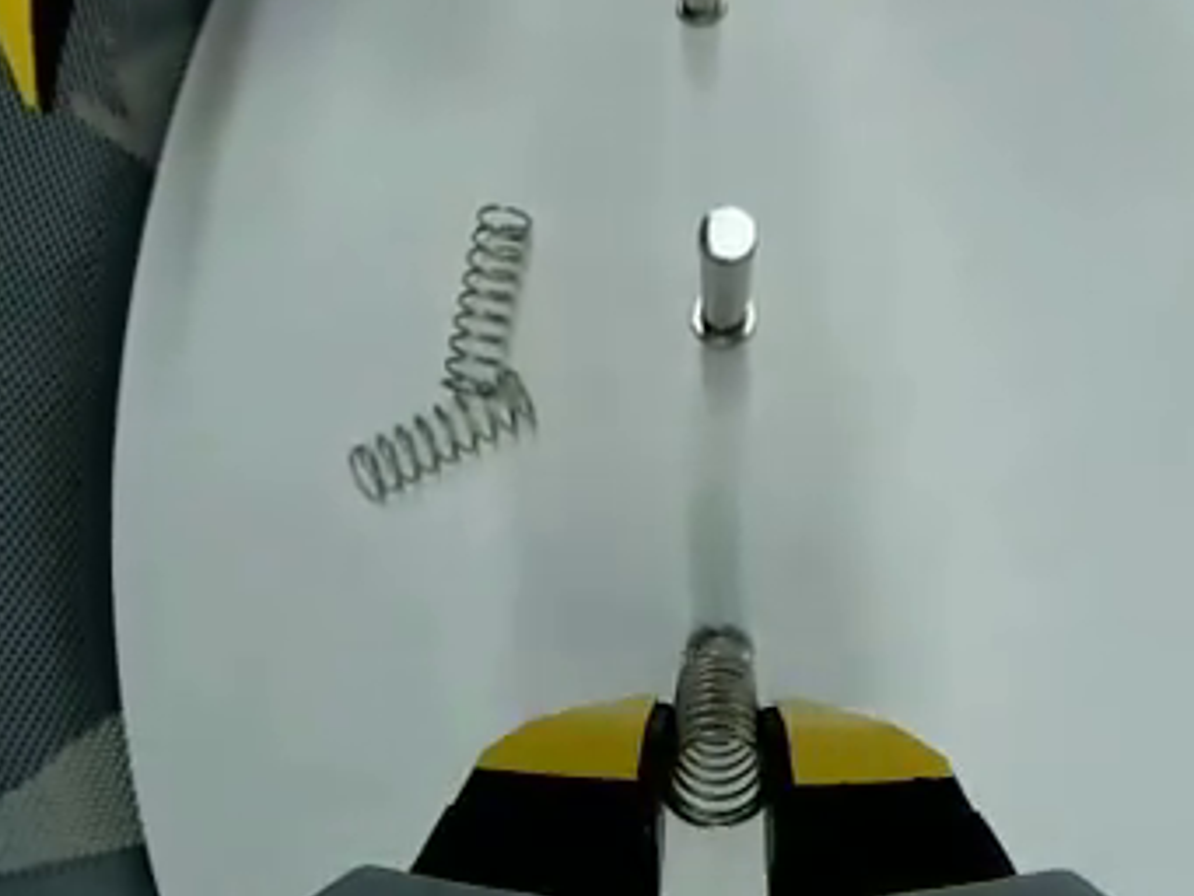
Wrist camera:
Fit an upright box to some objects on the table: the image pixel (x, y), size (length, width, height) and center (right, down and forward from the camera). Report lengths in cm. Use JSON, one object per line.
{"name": "silver metal peg", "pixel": [726, 306], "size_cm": [1.3, 1.3, 5.9], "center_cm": [3.0, -3.6, 16.7]}

